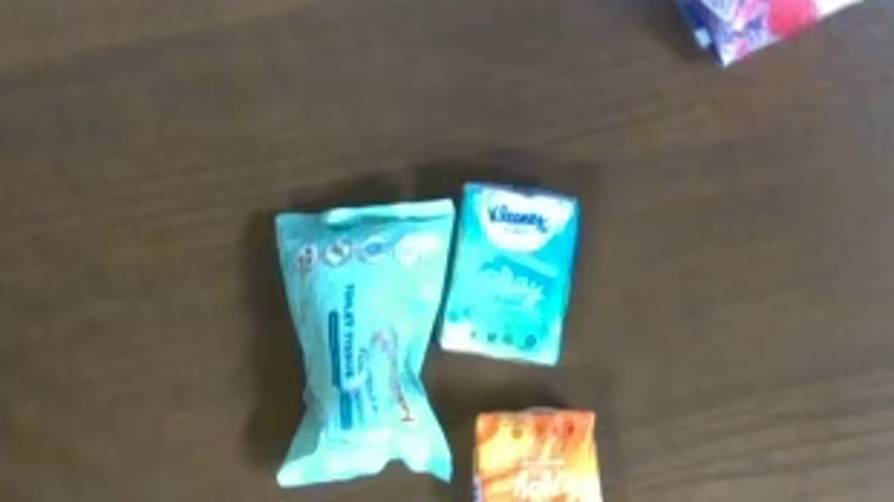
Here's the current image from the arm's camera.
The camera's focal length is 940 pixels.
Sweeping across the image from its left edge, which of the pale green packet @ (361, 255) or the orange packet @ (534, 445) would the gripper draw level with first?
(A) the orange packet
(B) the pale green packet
(B) the pale green packet
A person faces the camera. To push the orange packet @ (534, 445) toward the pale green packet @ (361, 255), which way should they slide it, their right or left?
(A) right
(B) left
(A) right
